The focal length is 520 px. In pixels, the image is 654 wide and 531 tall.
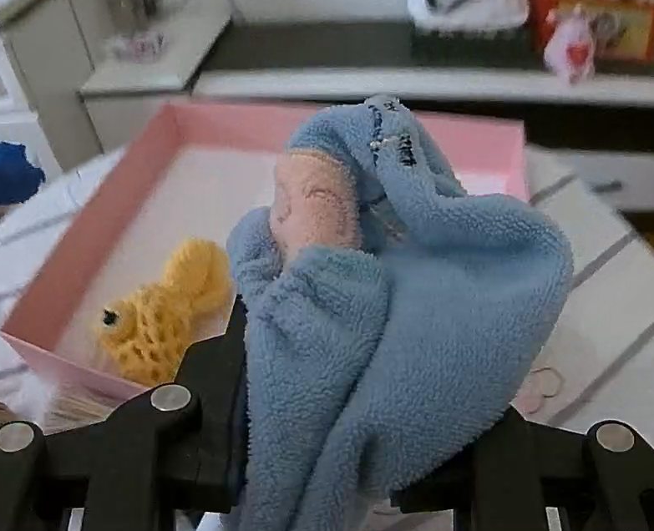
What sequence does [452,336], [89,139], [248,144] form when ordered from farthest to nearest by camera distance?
[89,139]
[248,144]
[452,336]

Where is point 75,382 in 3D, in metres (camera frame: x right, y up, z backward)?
(-0.140, -0.072, -0.264)

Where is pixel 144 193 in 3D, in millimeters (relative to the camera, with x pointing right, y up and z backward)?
(-144, 54, -387)

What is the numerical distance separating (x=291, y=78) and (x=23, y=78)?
61.2cm

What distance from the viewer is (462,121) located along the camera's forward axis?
1.176 ft

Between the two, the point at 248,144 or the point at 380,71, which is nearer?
the point at 248,144

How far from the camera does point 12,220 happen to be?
38.9 centimetres

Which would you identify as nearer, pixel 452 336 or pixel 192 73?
pixel 452 336

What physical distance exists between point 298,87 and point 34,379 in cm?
91.6

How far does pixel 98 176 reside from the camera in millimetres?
420

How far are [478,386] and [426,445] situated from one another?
11mm

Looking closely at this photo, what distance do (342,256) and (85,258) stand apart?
0.301 meters

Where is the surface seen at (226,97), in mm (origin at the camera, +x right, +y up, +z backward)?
(-223, 370, -1087)

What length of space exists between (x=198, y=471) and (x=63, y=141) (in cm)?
125.3

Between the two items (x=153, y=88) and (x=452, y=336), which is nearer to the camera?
(x=452, y=336)

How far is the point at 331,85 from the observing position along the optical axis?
1.061 meters

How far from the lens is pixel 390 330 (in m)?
0.078

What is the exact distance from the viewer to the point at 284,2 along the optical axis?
127.7cm

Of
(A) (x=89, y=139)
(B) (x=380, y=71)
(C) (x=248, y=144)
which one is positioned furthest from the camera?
(A) (x=89, y=139)

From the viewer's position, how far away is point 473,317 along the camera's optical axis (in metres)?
0.075

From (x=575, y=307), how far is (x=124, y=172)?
0.326 meters

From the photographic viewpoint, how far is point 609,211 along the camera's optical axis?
0.335 metres

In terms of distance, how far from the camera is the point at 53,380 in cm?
28.0
